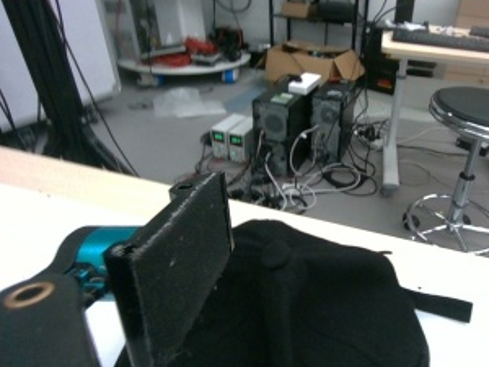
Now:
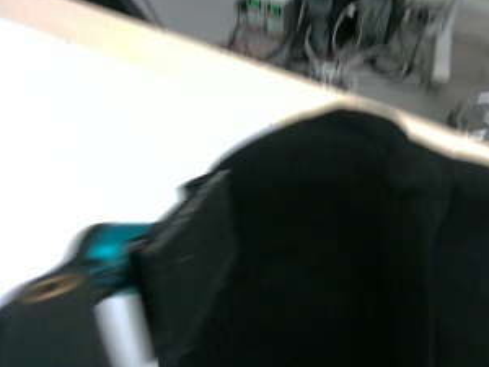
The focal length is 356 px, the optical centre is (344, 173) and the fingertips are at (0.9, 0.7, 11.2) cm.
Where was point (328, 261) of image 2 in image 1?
[234, 326]
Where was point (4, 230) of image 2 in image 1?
out of view
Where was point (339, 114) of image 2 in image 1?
[247, 224]
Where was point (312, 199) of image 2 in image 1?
[222, 284]
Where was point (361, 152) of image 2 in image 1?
[252, 248]
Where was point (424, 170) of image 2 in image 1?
[283, 252]
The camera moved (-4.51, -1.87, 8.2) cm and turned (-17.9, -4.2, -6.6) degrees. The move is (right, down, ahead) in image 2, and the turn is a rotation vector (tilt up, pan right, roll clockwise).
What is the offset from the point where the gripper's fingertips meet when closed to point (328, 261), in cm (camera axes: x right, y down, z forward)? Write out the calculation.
Match in image 1: (234, 326)
Lens distortion: small
With the camera's turn undone = (234, 326) rotated by (17.9, 4.2, 6.6) degrees = (260, 194)
Shift in x = 260 - 328 = -68 px
Pixels from centre = 260 - 344 = -84 px
Depth = (focal length * move right - pixels from centre * move ahead) / shift = (356 * (-4.51) - (-84) * 8.2) / (-68) = (-1605.56 - (-688.8)) / (-68) = -916.76 / (-68) = 13.5 cm
Right of the camera = (x - centre x) * depth / focal length = (328 - 344) * 13.5 / 356 = -0.6 cm
Down from the camera = (y - centre y) * depth / focal length = (261 - 173) * 13.5 / 356 = 3.3 cm
From the fingertips = (right, down, depth) - fingertips = (-0.6, 3.3, 13.5) - (0.9, 0.7, 11.2) = (-1.5, 2.6, 2.3) cm
Would closing now pinch that exact spot? no
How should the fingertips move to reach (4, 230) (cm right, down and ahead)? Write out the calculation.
Match in image 1: out of view, so can't triangulate
Estimated depth ≈ 19.4 cm
Right of the camera ≈ -18.7 cm
Down from the camera ≈ 3.1 cm
From the fingertips = (right, down, depth) - fingertips = (-18.7, 3.1, 19.4) - (0.9, 0.7, 11.2) = (-19.6, 2.4, 8.2) cm
Would closing now pinch that exact spot? no
